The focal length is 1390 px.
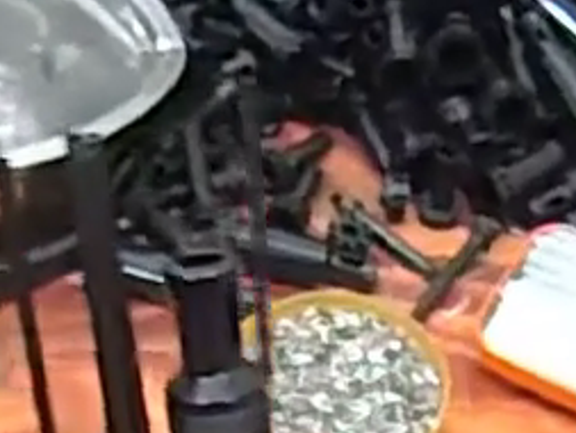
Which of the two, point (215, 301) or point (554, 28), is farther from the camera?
point (554, 28)

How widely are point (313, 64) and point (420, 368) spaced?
0.164 metres

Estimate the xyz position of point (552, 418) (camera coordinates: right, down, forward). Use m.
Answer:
(0.099, 0.075, 0.512)

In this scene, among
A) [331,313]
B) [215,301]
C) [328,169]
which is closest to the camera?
[215,301]

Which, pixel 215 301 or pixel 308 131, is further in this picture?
pixel 308 131

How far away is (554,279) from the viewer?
1.760 ft

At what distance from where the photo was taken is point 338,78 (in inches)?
23.98

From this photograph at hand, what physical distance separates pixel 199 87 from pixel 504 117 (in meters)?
0.130

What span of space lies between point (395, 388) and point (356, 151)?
5.14 inches

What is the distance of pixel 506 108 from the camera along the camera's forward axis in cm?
58.6

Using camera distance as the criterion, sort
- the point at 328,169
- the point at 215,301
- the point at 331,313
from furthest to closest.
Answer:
the point at 328,169 > the point at 331,313 > the point at 215,301

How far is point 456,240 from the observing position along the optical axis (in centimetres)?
57.7

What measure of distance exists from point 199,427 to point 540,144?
0.384 meters

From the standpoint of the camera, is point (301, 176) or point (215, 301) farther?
point (301, 176)

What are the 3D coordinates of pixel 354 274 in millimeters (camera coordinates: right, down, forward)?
(26, 23, 550)

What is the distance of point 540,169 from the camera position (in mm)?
576

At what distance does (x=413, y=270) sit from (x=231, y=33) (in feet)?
0.430

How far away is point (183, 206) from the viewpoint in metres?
0.568

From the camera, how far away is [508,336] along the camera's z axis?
0.516 m

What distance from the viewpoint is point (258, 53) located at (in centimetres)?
60.0

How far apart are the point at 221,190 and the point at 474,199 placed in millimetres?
107

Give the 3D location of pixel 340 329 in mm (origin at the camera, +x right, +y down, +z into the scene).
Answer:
(20, 43, 534)

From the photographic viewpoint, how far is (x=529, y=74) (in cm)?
61.5
